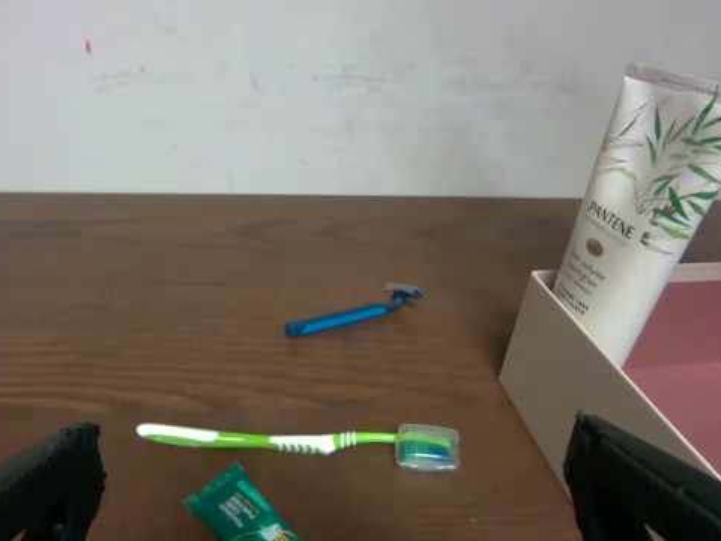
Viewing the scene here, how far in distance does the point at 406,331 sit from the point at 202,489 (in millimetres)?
196

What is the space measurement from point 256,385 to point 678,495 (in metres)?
0.293

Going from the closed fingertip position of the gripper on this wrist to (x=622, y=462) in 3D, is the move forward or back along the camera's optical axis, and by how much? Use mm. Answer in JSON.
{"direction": "back", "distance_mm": 21}

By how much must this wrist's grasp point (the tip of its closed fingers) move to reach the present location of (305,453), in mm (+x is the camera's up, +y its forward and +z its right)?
(-74, 192, -25)

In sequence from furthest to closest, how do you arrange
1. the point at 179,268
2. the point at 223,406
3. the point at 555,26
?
the point at 555,26, the point at 179,268, the point at 223,406

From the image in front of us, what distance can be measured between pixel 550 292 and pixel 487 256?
235 millimetres

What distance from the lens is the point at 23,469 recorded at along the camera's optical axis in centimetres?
6.9

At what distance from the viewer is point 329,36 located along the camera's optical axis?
0.517m

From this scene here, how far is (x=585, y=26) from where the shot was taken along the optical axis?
54.7 cm

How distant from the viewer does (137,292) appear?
40.8 cm

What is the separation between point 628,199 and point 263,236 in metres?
0.355

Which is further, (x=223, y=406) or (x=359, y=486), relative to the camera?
(x=223, y=406)

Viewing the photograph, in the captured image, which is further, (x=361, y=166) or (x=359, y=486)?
(x=361, y=166)

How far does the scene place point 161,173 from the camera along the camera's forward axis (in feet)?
1.877

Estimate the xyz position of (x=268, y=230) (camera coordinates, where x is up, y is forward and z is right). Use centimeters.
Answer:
(4.3, 52.3, -10.1)

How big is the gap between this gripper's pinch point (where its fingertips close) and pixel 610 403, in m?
0.195

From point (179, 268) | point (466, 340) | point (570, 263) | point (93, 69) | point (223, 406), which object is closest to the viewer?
point (570, 263)

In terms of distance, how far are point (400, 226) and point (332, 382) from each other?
0.258m

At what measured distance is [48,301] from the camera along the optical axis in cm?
38.7

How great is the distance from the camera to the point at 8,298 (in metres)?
0.386

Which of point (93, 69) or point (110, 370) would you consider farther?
point (93, 69)

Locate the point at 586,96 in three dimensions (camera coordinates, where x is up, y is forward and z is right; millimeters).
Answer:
(203, 589, 264)

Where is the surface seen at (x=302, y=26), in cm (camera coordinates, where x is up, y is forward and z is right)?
(25.7, 50.8, -6.2)

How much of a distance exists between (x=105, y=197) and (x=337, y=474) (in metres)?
0.455

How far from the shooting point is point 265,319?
15.47 inches

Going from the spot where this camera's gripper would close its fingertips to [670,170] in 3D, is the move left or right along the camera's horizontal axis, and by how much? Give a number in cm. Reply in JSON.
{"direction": "right", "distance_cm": 14.3}

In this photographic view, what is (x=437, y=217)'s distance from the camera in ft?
1.908
